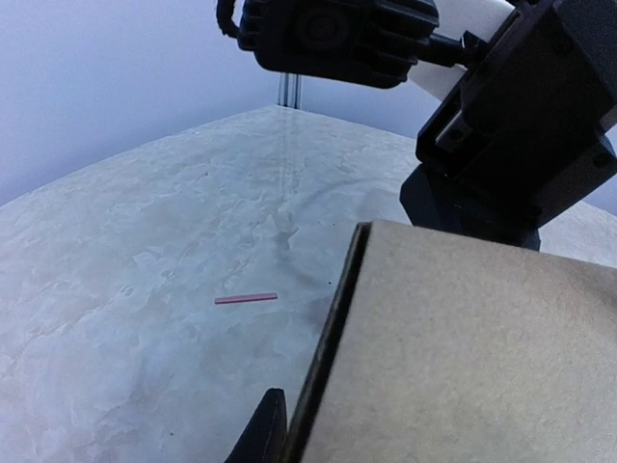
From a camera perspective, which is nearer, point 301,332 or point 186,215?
point 301,332

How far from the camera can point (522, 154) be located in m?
0.106

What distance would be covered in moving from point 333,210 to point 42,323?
0.742ft

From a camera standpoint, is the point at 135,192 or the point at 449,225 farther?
the point at 135,192

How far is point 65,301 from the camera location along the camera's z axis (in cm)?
16.7

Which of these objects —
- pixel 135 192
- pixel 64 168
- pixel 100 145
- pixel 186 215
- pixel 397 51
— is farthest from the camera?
pixel 100 145

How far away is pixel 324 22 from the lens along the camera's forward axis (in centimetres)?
7.8

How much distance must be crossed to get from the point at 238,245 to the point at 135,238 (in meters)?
0.078

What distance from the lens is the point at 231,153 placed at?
36.5 cm

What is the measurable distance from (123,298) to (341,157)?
27.8 centimetres

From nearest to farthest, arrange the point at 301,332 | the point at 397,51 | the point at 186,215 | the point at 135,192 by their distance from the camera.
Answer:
the point at 397,51 → the point at 301,332 → the point at 186,215 → the point at 135,192

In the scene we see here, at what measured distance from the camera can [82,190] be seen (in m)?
0.278

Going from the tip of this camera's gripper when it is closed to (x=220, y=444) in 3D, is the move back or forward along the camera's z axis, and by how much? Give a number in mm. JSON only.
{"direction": "forward", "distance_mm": 22}

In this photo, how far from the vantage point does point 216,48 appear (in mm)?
442

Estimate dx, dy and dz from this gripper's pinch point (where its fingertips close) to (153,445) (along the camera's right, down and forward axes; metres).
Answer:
(-0.065, 0.037, 0.016)

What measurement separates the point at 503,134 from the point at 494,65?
1.00 inches

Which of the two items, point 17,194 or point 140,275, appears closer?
point 140,275

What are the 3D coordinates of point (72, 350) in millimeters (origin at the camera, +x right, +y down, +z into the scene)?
(-124, 62, 141)

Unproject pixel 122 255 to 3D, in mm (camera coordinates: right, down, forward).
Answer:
(-127, 16, 209)

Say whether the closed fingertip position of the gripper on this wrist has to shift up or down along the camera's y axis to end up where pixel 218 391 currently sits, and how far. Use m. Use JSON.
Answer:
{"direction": "down", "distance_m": 0.020}

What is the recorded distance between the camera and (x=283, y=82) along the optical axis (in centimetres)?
60.5

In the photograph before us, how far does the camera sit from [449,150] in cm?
12.9

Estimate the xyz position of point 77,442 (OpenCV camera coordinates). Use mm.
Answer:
(-99, 90, 102)

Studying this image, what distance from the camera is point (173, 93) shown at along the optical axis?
0.413 meters

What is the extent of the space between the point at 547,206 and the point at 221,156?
0.316 metres

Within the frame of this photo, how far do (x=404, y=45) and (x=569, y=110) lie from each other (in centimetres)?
5.9

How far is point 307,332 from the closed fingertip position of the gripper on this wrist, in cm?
7.7
